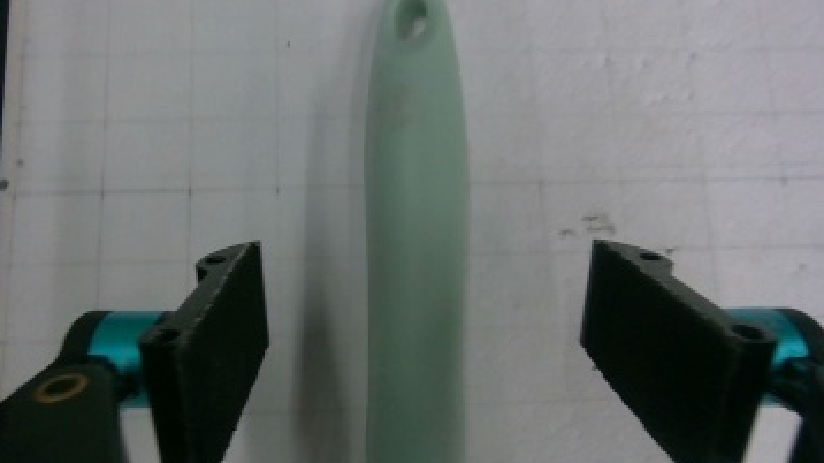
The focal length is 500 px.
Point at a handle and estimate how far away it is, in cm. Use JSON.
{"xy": [415, 245], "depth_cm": 11.1}
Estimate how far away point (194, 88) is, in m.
0.138
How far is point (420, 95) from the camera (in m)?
0.117
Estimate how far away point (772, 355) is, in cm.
6.4
